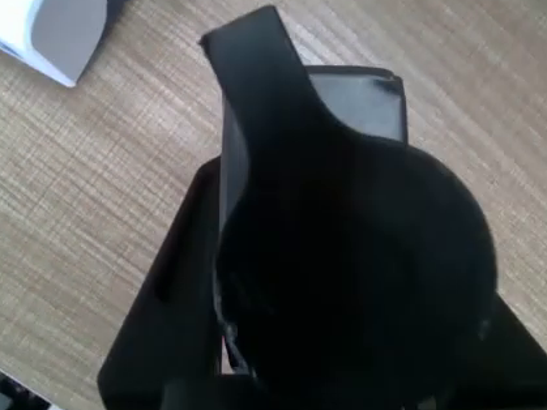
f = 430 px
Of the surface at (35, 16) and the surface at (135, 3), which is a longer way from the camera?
surface at (135, 3)
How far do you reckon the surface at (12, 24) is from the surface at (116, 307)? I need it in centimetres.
10.6
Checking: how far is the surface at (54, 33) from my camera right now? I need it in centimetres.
12.6
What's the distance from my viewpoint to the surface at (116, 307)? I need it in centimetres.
16.7
